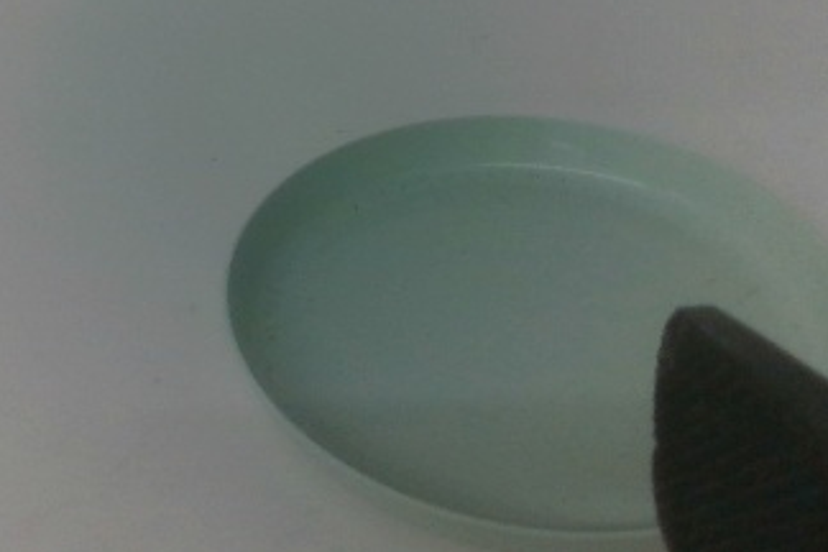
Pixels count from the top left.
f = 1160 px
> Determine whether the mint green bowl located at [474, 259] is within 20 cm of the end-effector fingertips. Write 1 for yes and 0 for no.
0
